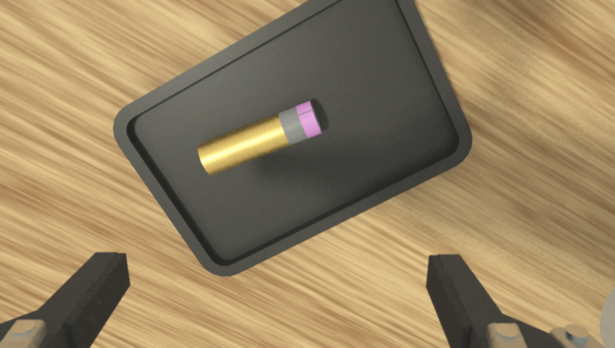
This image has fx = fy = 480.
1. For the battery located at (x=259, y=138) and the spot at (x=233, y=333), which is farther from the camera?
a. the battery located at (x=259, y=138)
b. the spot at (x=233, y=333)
b
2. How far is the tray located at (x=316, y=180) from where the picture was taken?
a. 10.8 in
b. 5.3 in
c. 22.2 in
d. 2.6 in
a
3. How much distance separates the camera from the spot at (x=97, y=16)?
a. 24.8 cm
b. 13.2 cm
a
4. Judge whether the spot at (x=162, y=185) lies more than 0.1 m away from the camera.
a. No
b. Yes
b
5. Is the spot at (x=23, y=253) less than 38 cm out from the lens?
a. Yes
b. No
a
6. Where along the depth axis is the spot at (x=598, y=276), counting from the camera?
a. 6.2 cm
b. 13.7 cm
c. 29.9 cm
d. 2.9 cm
c
